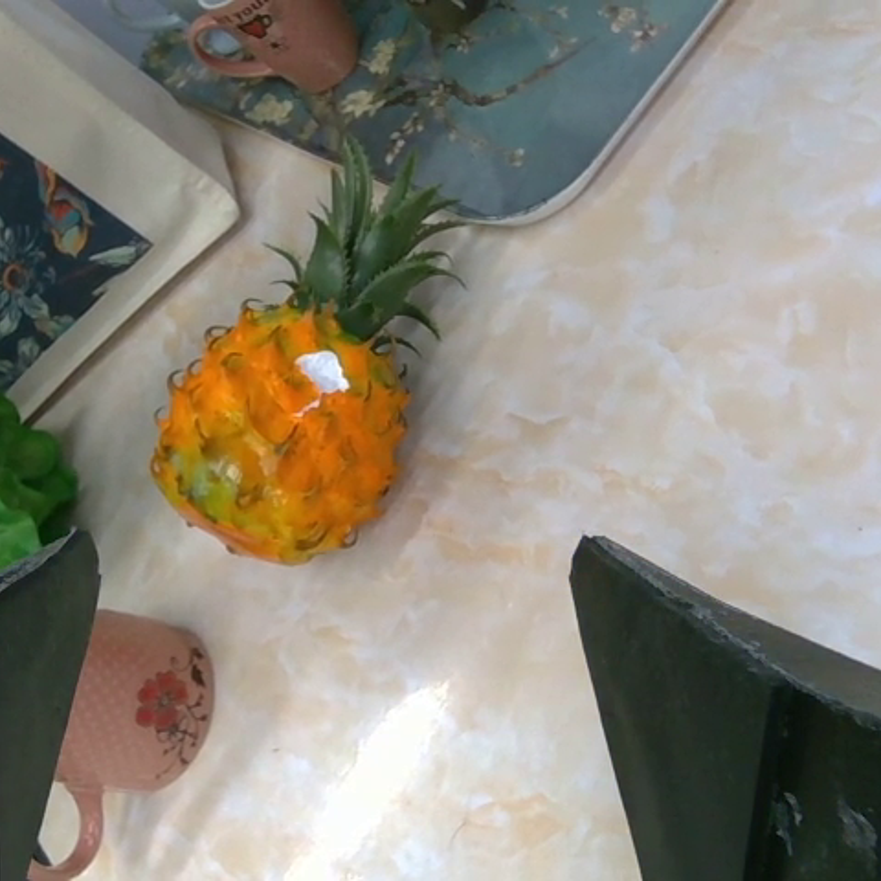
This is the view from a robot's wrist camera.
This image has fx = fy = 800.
[request] gripper left or right of the mug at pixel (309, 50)?
(A) left
(B) right
[reply] B
[request] i need to know: does the pineapple go farther from the camera or closer to the camera when it's moved to the mug?
(A) closer
(B) farther
[reply] B
[request] Tell me: right or left, which direction moves the gripper toward the pineapple?
(A) right
(B) left
[reply] B
[request] To be placed on the pineapple, does the mug have to go down or up in the frame?
(A) up
(B) down
[reply] B
